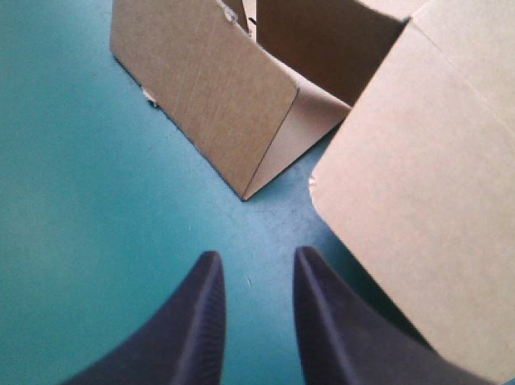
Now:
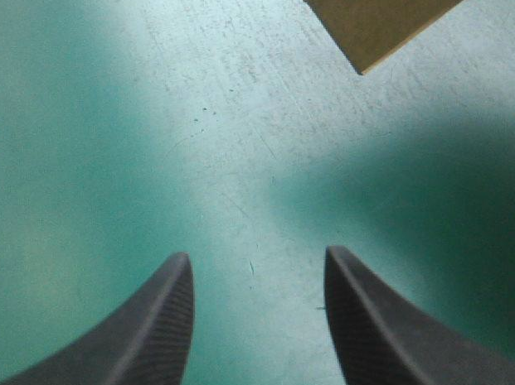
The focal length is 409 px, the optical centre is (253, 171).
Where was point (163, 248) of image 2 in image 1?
[152, 270]
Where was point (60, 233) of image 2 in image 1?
[39, 263]
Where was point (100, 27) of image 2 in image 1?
[45, 10]
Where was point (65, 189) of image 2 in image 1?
[37, 211]
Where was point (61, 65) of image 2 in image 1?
[8, 62]
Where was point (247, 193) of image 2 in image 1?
[234, 199]
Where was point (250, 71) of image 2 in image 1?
hidden
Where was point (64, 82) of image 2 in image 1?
[14, 83]
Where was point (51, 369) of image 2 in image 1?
on the gripper
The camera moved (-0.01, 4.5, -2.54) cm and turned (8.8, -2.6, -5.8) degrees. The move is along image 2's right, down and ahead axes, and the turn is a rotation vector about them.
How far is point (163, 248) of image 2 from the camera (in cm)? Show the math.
Match in image 1: (152, 270)
Lens distortion: small
Without the rotation = (152, 270) rotated by (-8.8, 2.6, 5.8) degrees = (154, 328)
Disparity in y = 328 − 248 = 80 px
Pixels from centre = 328 − 171 = 157 px
Depth = (focal length × move down − pixels from centre × move ahead) ÷ disparity = (409 × 4.5 − 157 × (-2.54)) ÷ 80 = (1840.5 − (-398.78)) ÷ 80 = 2239.28 ÷ 80 = 28.0 cm
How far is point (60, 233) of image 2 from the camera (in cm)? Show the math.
Match in image 1: (39, 263)
Lens distortion: small
Without the rotation = (39, 263) rotated by (-8.8, 2.6, 5.8) degrees = (42, 307)
Disparity in y = 307 − 233 = 74 px
Pixels from centre = 307 − 171 = 136 px
Depth = (focal length × move down − pixels from centre × move ahead) ÷ disparity = (409 × 4.5 − 136 × (-2.54)) ÷ 74 = (1840.5 − (-345.44)) ÷ 74 = 2185.94 ÷ 74 = 29.5 cm
